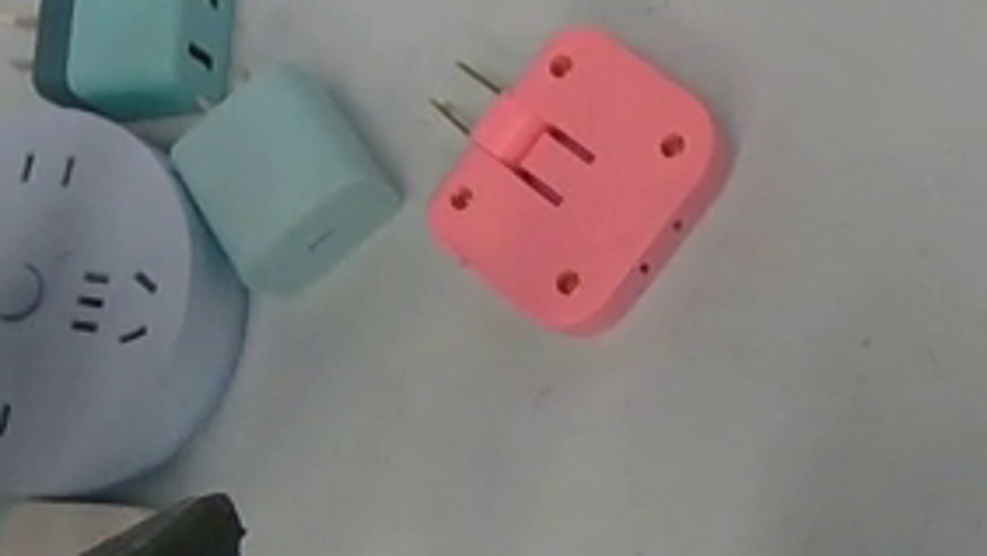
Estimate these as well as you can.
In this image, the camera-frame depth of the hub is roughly 34 centimeters.
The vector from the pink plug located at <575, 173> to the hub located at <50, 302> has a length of 14 centimeters.
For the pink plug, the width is 6 centimeters.
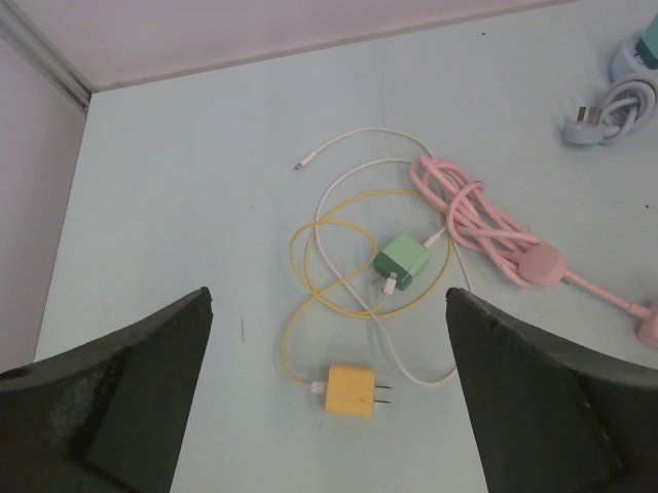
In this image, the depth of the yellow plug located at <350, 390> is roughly 35 centimeters.
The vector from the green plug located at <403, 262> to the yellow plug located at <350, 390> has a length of 13 centimeters.
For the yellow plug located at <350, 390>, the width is 4 centimeters.
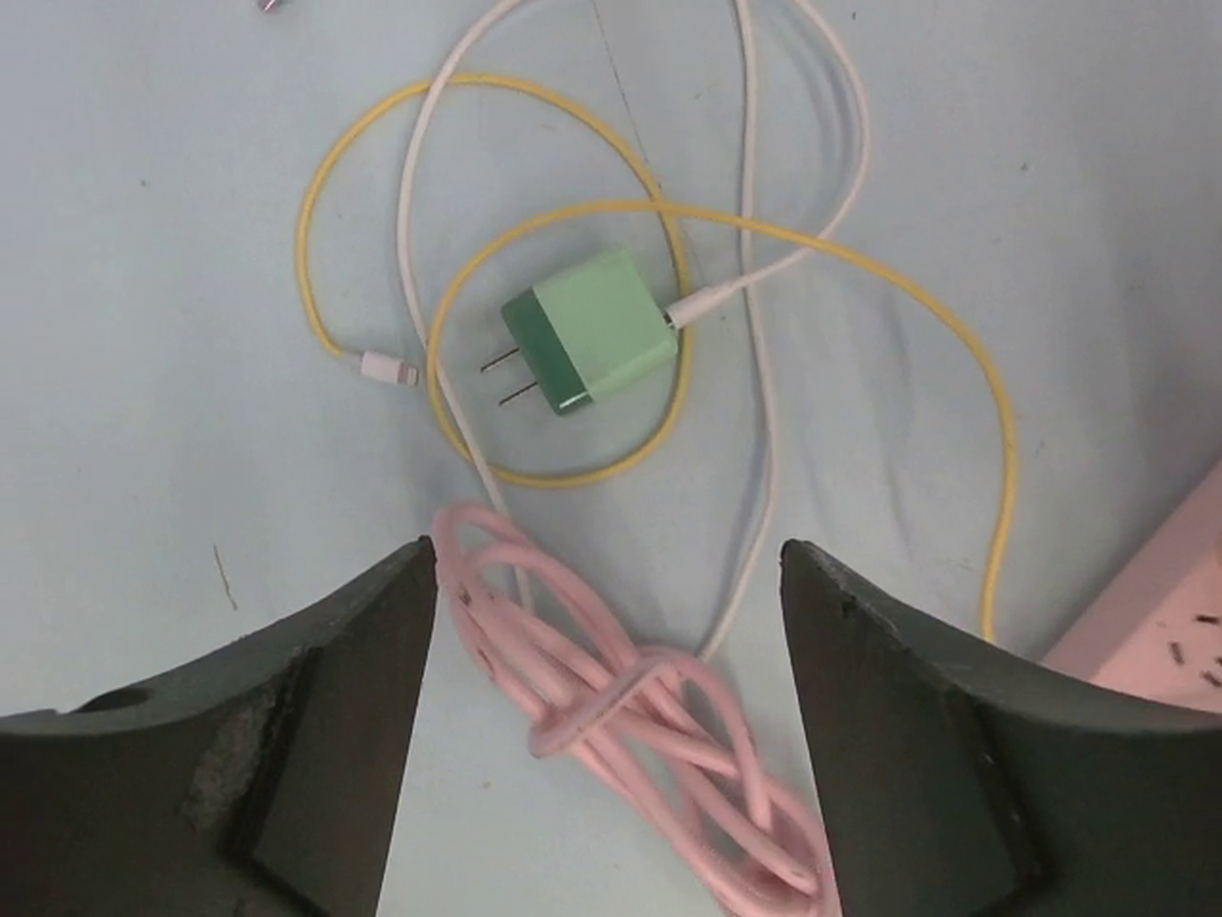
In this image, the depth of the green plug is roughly 23 centimeters.
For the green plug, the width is 5 centimeters.
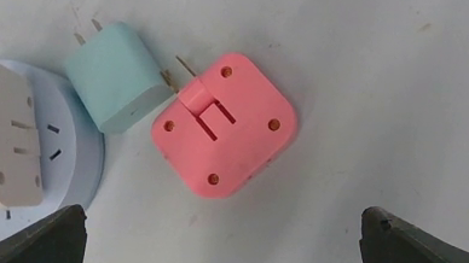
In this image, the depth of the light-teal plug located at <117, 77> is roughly 24 centimeters.
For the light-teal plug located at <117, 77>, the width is 4 centimeters.
